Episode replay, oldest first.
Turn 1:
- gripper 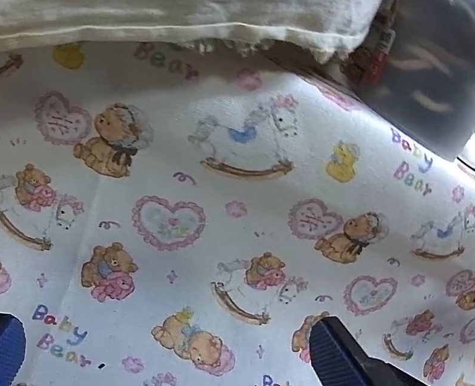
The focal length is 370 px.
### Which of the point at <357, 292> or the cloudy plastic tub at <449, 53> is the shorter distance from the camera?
the cloudy plastic tub at <449, 53>

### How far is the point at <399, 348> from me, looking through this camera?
24.0cm

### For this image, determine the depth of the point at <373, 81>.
19.9cm

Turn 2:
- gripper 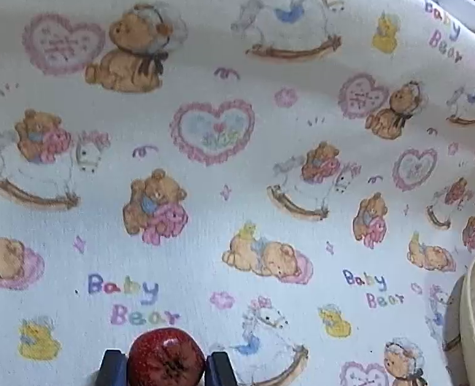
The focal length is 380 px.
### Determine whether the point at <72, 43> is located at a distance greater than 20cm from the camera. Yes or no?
no

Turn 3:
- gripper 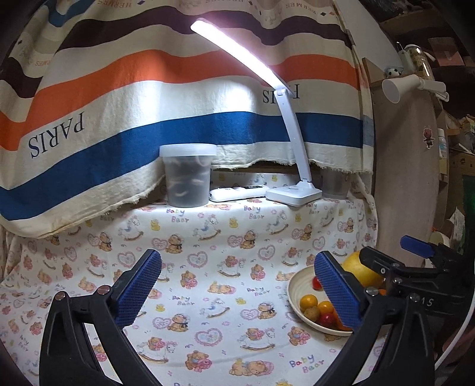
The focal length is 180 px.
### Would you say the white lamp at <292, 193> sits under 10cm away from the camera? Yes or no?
no

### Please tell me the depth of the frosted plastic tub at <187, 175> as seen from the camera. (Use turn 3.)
29.4cm

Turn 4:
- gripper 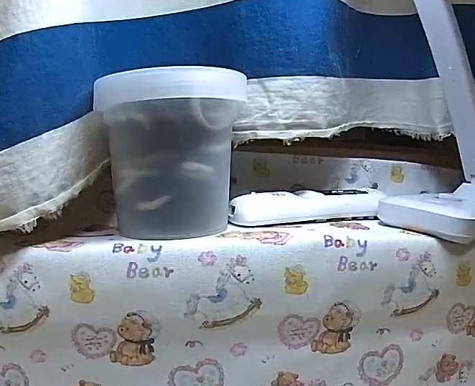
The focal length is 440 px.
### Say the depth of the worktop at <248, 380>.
27.0cm

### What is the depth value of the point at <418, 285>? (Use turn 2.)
21.7cm

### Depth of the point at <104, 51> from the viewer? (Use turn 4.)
30.2cm

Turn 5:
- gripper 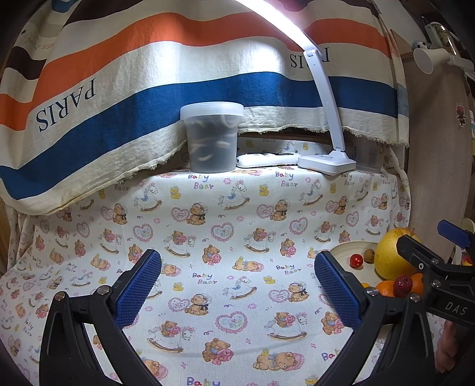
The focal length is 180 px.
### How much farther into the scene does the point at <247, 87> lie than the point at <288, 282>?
3.8cm

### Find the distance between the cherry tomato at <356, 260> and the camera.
23.8cm

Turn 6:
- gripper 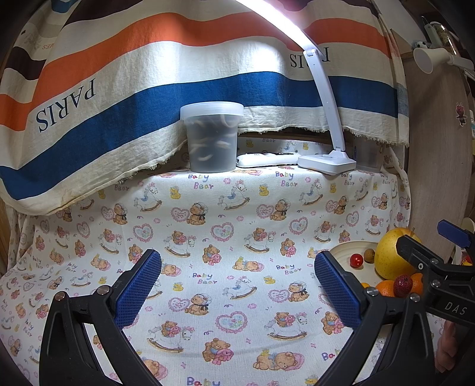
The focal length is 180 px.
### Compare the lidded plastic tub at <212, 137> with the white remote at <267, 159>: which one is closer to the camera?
the lidded plastic tub

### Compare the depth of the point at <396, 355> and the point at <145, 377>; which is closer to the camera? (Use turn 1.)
the point at <145, 377>

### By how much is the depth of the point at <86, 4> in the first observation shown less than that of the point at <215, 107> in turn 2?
5.6cm

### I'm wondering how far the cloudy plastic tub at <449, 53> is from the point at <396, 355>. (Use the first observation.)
20.4cm

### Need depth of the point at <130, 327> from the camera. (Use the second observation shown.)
13.4cm

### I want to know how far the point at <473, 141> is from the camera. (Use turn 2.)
21.8cm

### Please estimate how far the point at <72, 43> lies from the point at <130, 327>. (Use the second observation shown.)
10.9cm

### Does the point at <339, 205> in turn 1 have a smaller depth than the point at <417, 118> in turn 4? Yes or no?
yes

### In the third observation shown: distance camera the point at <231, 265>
32.4cm

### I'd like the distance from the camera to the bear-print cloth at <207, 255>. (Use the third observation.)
31.1cm

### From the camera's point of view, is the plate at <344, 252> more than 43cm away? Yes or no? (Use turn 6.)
no

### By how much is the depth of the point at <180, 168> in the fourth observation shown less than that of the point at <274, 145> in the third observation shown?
15.3cm

